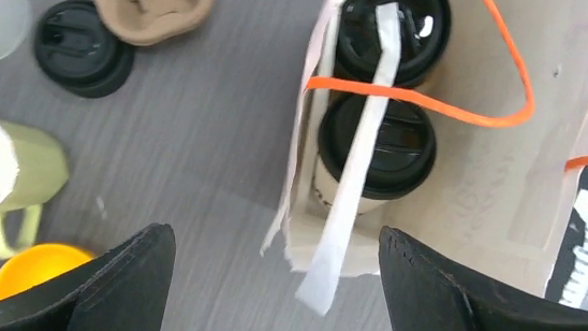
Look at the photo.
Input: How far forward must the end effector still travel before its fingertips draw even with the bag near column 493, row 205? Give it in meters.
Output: roughly 0.067 meters
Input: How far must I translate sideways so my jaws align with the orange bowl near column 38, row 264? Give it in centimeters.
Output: left by 22.9 centimeters
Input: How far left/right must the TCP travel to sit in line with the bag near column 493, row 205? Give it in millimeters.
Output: right by 128 millimeters
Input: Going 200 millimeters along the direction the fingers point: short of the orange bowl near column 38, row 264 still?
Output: no
